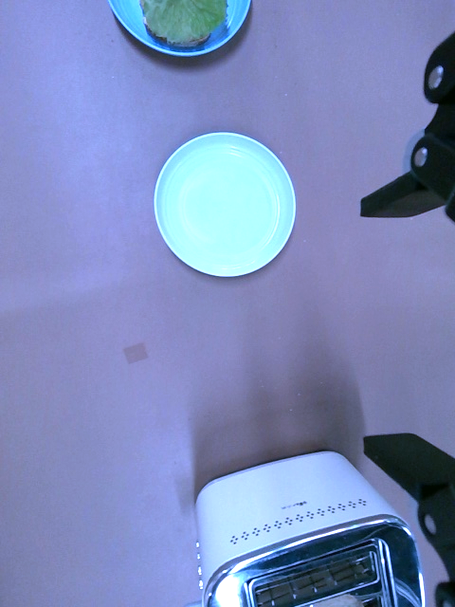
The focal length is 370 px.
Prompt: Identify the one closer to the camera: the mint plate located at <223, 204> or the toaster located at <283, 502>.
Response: The toaster.

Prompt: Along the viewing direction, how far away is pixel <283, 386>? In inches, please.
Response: 22.3 inches.

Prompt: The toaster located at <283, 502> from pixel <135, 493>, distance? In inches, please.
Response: 9.0 inches.

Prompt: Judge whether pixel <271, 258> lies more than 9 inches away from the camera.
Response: Yes.

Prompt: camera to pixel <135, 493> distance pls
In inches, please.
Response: 21.3 inches.

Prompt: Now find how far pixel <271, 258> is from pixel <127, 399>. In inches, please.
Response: 11.5 inches.

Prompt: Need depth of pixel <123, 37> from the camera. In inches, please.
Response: 19.8 inches.

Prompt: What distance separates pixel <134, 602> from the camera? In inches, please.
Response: 21.7 inches.

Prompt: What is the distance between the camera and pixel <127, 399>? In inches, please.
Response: 20.9 inches.

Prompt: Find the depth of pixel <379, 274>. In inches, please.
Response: 22.9 inches.

